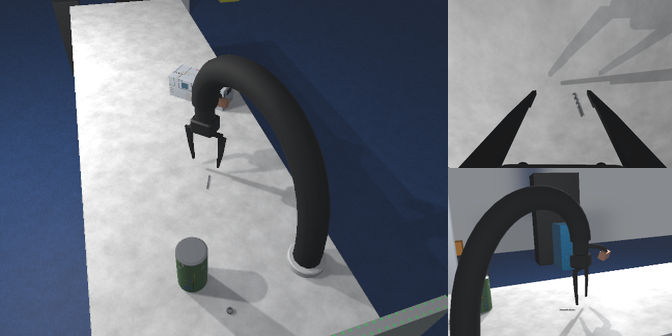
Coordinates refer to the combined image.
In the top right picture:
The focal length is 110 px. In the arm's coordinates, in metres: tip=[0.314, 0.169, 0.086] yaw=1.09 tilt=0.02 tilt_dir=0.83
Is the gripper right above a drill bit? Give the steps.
Drill bit: at (577, 104)
Where the gripper would land: (561, 85)
Error right in the picture ~ 0.029 m
Error up in the picture ~ -0.038 m
Picture right, in the arm's axes = (cos(yaw), sin(yaw)) = (cos(1.09), sin(1.09)) = (0.462, 0.887)
Picture up, in the arm's axes = (-sin(yaw), cos(yaw)) = (-0.887, 0.462)
Move = error right * picture right + error up * picture up = 0.029 * (0.462, 0.887) + (-0.038) * (-0.887, 0.462) = (0.047, 0.008) m
Target = tip + move = (0.314, 0.169) + (0.047, 0.008) = (0.361, 0.177) m
Length of the move = sqrt(0.047**2 + 0.008**2) = 0.048 m
Lined up (within 0.02 m)? 0.048 >= 0.02, so no
